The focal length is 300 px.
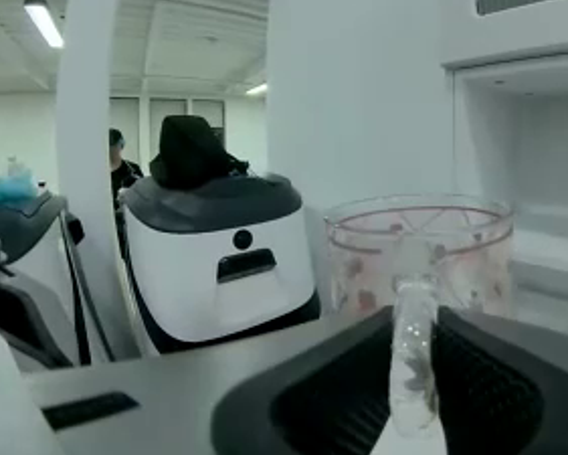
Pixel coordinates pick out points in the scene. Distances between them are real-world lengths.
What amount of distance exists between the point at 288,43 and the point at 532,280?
136.2 cm

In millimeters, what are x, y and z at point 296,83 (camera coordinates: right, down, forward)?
(20, -608, 1267)

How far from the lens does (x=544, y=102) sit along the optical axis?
14.94 inches

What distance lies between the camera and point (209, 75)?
515.7cm

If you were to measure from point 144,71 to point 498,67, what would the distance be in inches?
225.31

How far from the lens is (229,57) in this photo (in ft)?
13.867

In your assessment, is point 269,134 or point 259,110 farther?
point 259,110

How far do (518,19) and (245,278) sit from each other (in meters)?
0.858

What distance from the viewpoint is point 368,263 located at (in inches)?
5.03

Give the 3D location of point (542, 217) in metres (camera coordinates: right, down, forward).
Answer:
(0.449, 0.002, 0.415)

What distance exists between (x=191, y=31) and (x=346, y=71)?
10.302 ft

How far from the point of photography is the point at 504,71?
0.271 m

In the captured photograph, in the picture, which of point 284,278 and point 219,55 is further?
point 219,55

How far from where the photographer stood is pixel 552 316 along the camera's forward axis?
45.6 cm

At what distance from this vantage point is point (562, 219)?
0.386m

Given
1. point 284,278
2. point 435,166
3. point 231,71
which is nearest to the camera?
point 435,166

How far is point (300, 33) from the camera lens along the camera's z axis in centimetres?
119.1

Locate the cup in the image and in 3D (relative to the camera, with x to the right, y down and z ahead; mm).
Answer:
(421, 249), at (51, 10, 111)
